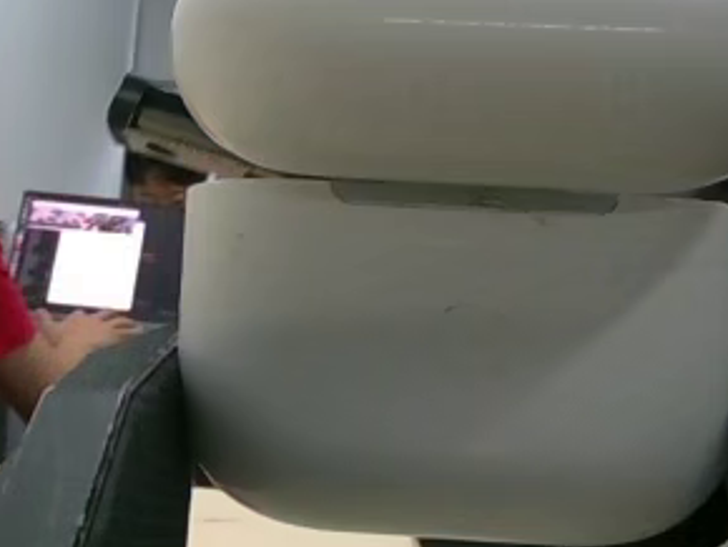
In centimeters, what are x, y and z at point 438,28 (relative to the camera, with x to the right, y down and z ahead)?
(0.6, -1.9, 7.7)

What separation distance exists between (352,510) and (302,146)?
3.3cm

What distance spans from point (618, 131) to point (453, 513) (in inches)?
1.41

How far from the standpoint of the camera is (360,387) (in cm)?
8.6

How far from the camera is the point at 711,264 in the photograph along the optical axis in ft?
0.283

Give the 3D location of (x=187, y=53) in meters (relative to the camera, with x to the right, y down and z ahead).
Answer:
(-0.015, -0.018, 0.083)

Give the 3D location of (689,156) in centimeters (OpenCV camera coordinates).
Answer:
(2.6, -0.9, 8.1)

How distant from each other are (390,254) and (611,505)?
29 millimetres

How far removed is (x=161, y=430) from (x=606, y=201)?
43mm

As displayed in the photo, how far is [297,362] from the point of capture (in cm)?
8.6

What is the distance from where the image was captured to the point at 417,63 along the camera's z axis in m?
0.077

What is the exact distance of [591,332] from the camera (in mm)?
85

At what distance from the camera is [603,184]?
8.3 centimetres

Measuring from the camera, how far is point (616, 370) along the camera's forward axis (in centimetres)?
8.5

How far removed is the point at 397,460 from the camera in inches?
3.39

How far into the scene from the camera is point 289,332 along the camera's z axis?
0.282ft

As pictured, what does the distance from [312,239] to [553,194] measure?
0.021 meters
